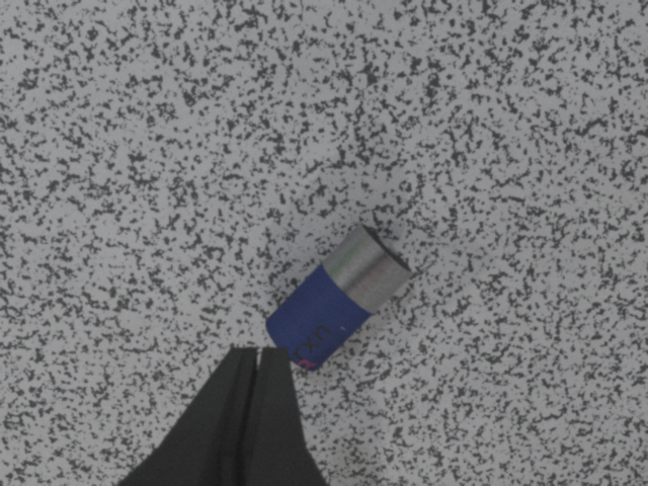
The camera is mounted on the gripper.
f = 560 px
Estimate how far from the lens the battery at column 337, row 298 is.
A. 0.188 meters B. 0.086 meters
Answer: A
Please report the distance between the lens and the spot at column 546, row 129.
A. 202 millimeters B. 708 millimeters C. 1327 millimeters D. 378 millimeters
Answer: A
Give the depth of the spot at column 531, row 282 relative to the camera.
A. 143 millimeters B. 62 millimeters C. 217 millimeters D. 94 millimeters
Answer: C
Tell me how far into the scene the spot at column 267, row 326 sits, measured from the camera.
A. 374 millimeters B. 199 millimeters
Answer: B
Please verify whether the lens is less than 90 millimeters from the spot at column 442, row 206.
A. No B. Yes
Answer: A
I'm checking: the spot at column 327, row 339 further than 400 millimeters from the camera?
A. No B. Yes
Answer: A
